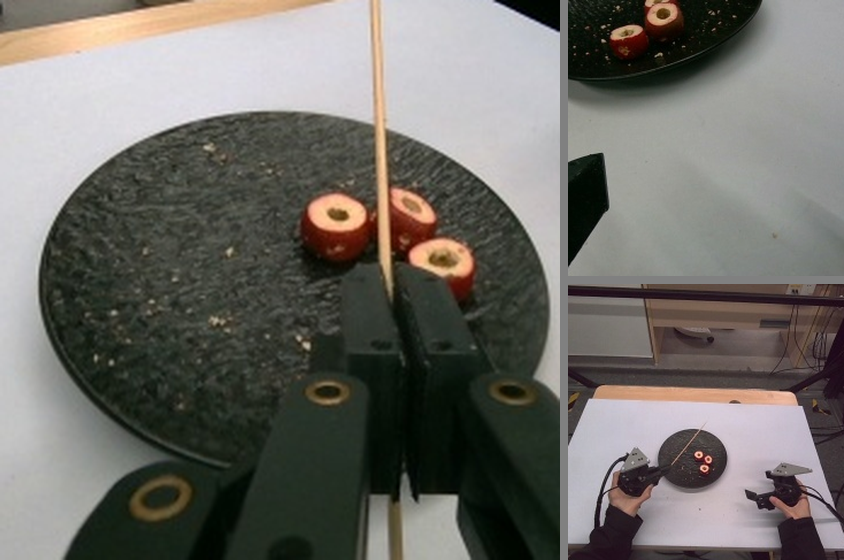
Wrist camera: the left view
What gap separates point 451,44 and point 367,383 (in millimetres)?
432

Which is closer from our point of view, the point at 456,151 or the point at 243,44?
the point at 456,151

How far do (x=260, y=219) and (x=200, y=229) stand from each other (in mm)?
29

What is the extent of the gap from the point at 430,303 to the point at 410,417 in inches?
0.79

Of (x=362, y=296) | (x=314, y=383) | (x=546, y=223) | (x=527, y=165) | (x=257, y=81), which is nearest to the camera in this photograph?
(x=314, y=383)

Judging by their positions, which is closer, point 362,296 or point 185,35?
point 362,296

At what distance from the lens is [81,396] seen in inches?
7.85

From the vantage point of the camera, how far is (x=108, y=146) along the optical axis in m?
0.30

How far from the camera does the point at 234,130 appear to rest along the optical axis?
0.941 feet

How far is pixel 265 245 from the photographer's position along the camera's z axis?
0.24 metres

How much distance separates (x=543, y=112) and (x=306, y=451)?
38.4 cm

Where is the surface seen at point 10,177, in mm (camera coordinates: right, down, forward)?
(-135, -52, 281)

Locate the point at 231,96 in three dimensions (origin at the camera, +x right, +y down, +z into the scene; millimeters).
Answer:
(-31, -121, 349)

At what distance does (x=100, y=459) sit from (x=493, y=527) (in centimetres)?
14.9

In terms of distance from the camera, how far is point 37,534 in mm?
167

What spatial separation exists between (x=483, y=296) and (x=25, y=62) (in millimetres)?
324

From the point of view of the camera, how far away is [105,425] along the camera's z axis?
192 mm

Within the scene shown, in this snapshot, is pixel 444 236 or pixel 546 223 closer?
pixel 444 236

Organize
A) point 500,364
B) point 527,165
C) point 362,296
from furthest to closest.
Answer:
point 527,165 > point 500,364 > point 362,296

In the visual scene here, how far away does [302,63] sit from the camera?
15.17 inches

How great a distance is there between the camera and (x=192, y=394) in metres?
0.18

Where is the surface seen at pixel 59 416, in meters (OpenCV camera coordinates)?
(-0.077, 0.048, 0.194)

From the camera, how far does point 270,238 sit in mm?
245
